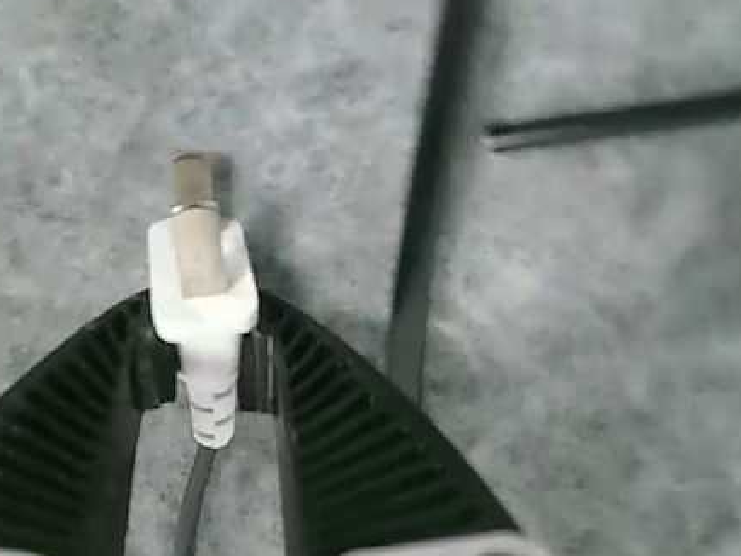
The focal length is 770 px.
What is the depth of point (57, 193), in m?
0.124
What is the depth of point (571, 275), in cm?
11.3
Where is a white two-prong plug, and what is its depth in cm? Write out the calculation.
Position in the image: (205, 301)
Edge pixels: (150, 302), (257, 299)
Size in the image = sqrt((257 - 150)^2 + (302 - 299)^2) = 107 px
Actual size: about 1.6 cm
Depth = focal length * actual size / size in the image = 770 * 1.6 / 107 = 11.5 cm
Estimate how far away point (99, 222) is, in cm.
12.5
